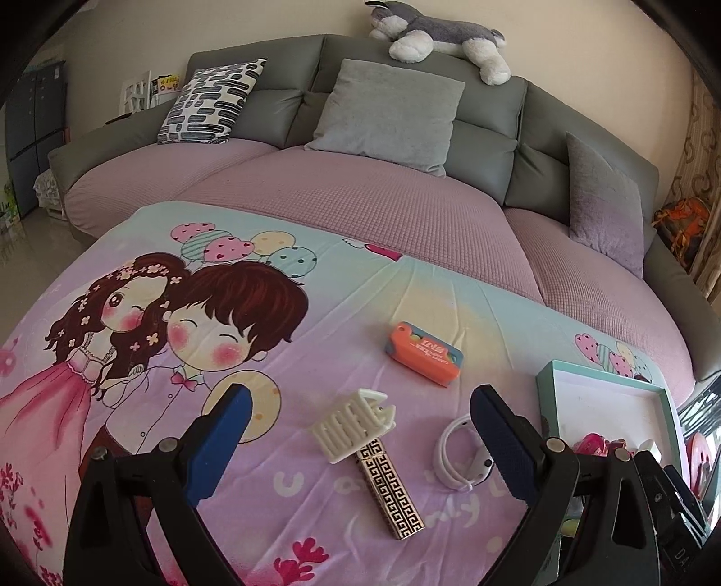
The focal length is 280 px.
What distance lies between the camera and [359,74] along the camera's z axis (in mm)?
621

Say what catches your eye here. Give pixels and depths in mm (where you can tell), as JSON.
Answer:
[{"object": "gold-and-black patterned lighter", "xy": [389, 486], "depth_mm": 157}, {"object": "plush dog", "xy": [442, 35]}, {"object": "white smartwatch", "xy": [455, 455], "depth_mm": 187}, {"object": "orange case", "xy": [423, 354], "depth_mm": 229}]

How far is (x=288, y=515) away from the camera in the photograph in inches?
5.52

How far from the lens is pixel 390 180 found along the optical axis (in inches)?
22.35

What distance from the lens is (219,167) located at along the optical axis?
1.933ft

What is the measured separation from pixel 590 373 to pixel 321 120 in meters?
0.852

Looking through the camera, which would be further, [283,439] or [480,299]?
[480,299]

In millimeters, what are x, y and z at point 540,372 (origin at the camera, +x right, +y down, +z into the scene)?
(191, 65, 243)

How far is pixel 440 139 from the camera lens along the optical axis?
64.8 centimetres

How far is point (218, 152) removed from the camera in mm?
665

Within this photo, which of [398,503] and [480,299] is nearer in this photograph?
[398,503]

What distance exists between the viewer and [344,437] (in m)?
0.158

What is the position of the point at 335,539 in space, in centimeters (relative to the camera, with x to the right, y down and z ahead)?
(-1.6, 14.8, 13.3)

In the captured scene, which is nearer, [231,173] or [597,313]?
[597,313]

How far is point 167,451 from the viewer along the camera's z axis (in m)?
0.060

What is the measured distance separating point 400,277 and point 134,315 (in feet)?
0.991

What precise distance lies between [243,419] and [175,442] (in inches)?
1.40

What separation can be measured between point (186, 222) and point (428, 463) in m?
0.424
